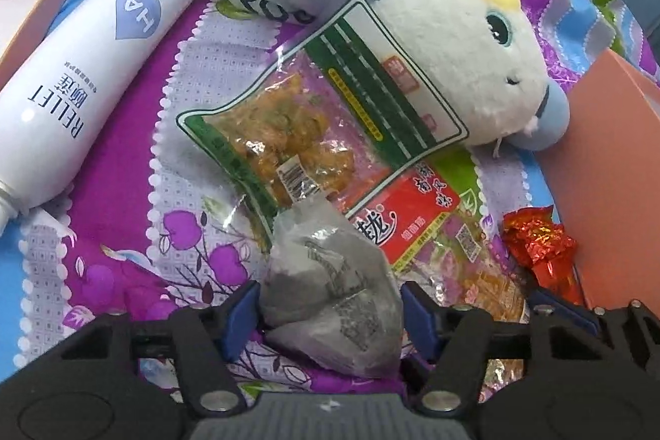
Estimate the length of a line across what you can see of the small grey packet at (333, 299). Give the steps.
Real size ≈ 5.6 cm
Edges: (321, 366), (348, 221)
Size in pixels = √((348 - 321)² + (366 - 221)²) = 147 px
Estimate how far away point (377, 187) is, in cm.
21.0
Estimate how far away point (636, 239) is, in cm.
18.6
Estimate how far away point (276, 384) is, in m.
0.128
